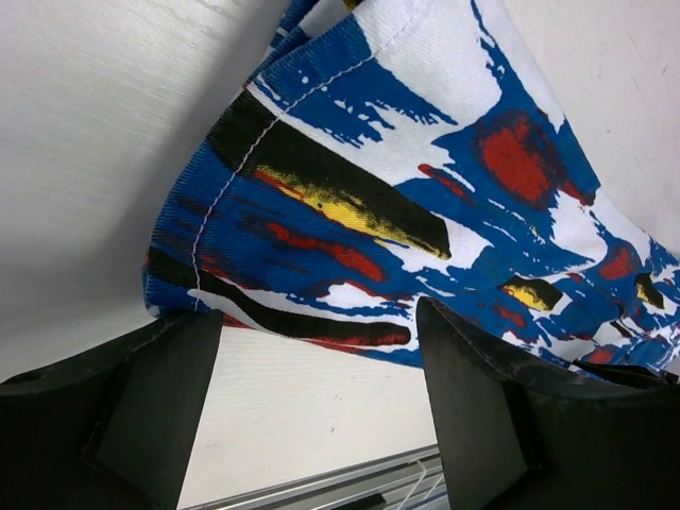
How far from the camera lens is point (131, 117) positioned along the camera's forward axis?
0.12 meters

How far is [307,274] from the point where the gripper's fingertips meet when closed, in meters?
0.02

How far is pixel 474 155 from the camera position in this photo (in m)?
0.19

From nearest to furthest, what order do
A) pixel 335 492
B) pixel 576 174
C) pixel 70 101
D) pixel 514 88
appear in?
pixel 70 101
pixel 514 88
pixel 576 174
pixel 335 492

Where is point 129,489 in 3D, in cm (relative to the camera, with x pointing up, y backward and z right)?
(-4.8, -8.6, -4.2)

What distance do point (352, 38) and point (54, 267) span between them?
110mm

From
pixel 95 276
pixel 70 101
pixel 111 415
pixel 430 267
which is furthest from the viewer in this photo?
pixel 430 267

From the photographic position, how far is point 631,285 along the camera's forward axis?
42.6cm

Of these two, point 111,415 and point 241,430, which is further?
point 241,430

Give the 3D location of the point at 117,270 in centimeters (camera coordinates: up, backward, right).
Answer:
(-0.4, -13.7, -7.1)

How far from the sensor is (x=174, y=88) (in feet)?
0.39

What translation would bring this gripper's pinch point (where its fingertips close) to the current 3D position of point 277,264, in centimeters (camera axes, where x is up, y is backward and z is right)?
(1.5, -0.4, -1.5)

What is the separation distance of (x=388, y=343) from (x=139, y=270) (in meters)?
0.14

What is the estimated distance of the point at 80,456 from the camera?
0.228ft

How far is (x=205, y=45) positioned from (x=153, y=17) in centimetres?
1.5

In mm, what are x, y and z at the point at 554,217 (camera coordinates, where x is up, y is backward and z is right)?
(26, -260, 139)

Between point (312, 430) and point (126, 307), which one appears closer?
point (126, 307)

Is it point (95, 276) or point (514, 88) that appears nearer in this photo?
point (95, 276)

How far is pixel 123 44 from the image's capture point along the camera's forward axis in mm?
106

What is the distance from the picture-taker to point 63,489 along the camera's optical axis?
0.07 m

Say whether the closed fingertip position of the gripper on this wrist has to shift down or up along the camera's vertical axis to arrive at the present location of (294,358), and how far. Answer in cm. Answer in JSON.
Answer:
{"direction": "down", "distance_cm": 3.4}

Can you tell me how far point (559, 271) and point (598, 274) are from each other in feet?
0.36

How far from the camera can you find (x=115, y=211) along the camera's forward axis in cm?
12.7

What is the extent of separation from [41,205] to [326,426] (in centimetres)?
20.8

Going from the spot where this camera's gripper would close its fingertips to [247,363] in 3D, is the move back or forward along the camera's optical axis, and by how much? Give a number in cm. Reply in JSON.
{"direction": "forward", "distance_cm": 4.5}

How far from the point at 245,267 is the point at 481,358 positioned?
86 millimetres

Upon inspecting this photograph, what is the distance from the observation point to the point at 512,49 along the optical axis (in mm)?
154
